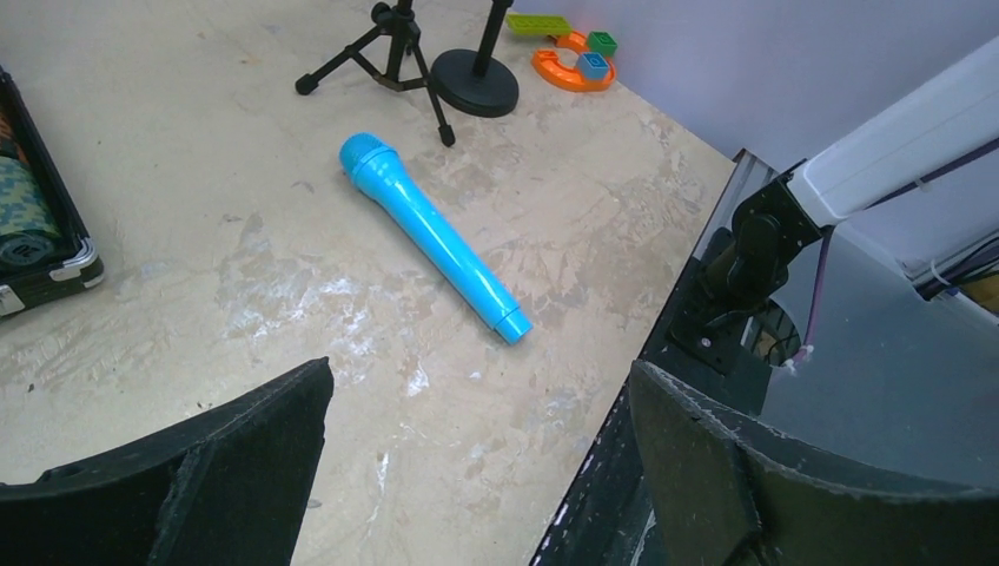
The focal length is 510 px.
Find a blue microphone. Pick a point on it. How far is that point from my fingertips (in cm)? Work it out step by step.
Where the fingertips would meet: at (479, 370), depth: about 14.8 cm
Blue microphone: at (372, 164), depth: about 43.8 cm
Forward = object depth - fingertip depth = 43.8 - 14.8 = 29.0 cm
Right of the fingertips: about -10.9 cm
Down from the fingertips: about -13.1 cm
Straight-line distance = sqrt(forward^2 + right^2 + down^2) = sqrt(29.0^2 + (-10.9)^2 + (-13.1)^2) = 33.6 cm
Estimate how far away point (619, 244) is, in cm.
54.8
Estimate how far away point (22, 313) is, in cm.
32.6
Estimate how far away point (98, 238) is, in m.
0.368
